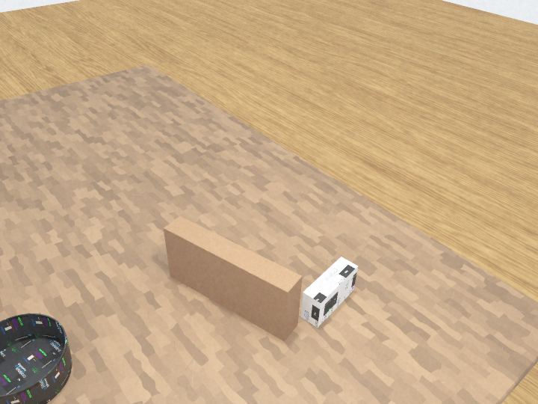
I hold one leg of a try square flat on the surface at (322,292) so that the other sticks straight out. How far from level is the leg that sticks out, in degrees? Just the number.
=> 90
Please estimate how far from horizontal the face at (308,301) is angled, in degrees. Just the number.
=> 90
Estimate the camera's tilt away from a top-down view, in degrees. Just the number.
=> 53
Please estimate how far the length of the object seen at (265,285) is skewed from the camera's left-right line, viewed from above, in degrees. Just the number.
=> 34
